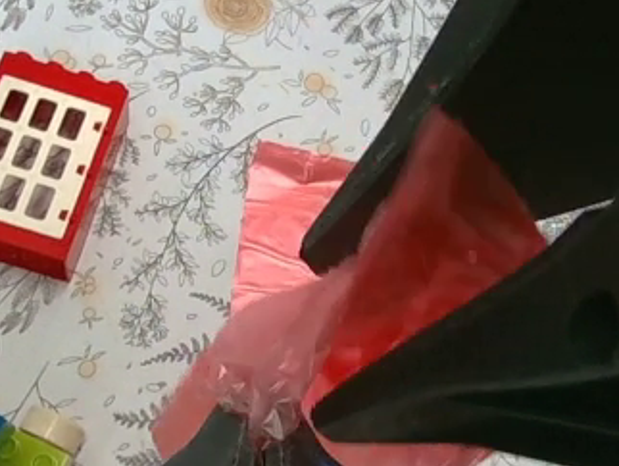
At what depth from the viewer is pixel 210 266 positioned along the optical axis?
1.269 ft

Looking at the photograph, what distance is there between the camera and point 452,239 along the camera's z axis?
0.471 feet

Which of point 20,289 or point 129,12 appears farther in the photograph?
point 129,12

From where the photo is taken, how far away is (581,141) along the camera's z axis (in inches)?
5.53

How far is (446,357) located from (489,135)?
1.70 inches

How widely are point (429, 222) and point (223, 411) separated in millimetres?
52

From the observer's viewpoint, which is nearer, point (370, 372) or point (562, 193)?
point (370, 372)

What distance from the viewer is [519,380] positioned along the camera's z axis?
0.324 feet

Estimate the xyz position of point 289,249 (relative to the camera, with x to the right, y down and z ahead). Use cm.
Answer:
(-1.1, 0.9, 39.9)

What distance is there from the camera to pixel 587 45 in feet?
0.395

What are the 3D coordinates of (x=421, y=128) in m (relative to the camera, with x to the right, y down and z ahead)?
(0.019, -0.018, 0.134)

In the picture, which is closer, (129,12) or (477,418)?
(477,418)

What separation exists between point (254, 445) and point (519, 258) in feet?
0.212

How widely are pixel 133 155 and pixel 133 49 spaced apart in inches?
2.59

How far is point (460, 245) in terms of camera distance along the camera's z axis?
14.4cm

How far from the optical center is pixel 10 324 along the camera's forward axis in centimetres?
35.2

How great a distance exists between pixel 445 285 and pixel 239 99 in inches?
11.89

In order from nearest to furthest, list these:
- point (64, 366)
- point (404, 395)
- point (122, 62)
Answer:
point (404, 395), point (64, 366), point (122, 62)

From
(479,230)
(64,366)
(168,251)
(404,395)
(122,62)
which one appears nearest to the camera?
(404,395)

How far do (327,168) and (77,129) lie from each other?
13.5 centimetres

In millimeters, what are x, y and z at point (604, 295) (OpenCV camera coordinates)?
(34, 7, 88)

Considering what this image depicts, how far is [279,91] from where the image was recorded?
1.436 ft

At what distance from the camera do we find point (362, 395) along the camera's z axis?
13.3 cm
